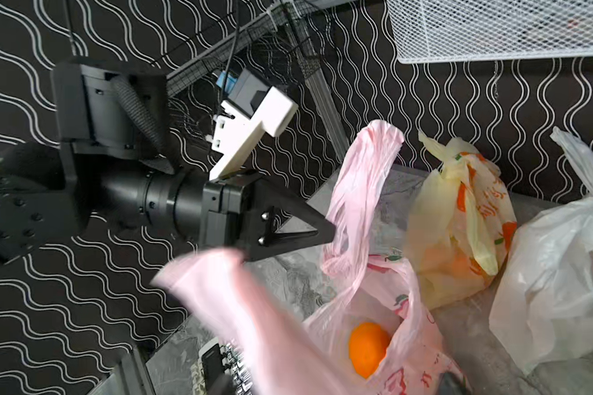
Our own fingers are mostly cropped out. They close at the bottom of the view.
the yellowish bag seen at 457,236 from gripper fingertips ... 39.8 centimetres
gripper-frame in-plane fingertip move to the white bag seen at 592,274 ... 27.7 centimetres to the right and 11.0 centimetres down
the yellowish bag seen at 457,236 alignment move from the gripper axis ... 17.4 centimetres to the right and 13.3 centimetres down
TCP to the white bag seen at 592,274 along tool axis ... 21.1 centimetres
